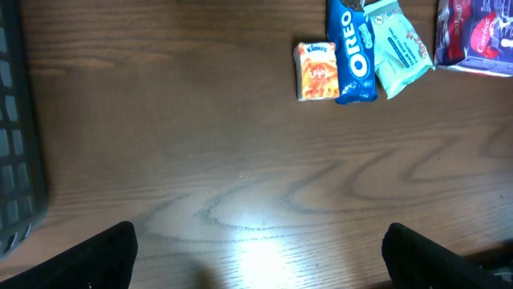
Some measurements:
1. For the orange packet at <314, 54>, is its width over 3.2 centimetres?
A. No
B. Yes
B.
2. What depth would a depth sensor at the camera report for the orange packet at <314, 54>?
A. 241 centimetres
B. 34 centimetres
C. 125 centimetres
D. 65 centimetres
B.
